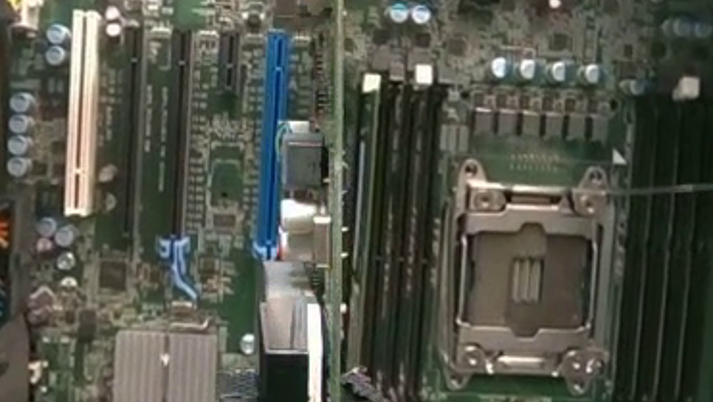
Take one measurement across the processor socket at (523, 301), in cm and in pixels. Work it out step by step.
Physical size ≈ 8.4 cm
Edges: (520, 374), (530, 186)
Size in the image = √((530 - 520)² + (374 - 186)²) = 188 px
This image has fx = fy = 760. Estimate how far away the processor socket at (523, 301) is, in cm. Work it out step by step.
Distance from the camera = focal length · physical size / size in the image = 760 · 8.4 / 188 = 34.0 cm
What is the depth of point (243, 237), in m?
0.33
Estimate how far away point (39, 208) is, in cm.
32.6
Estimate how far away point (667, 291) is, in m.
0.34
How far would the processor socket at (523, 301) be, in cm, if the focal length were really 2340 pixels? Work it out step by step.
Distance from the camera = focal length · physical size / size in the image = 2340 · 8.4 / 188 = 104.6 cm
